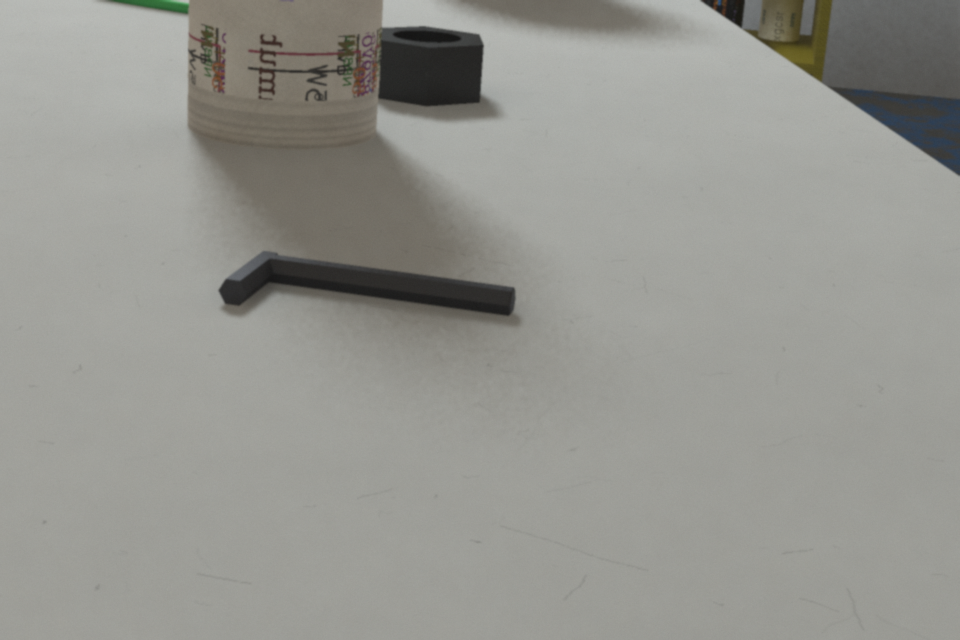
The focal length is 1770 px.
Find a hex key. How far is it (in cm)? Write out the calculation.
Pixel: (365, 284)
Endpoints: (227, 277), (514, 288)
Size in pixels = sqrt((514 - 227)^2 + (288 - 277)^2) = 287 px
Physical size: about 6.4 cm
Depth = focal length * physical size / size in pixels = 1770 * 6.4 / 287 = 39.5 cm
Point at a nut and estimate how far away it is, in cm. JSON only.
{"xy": [430, 66], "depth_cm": 60.2}
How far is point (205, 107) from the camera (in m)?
0.537
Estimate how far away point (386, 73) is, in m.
0.609
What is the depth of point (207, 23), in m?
0.529
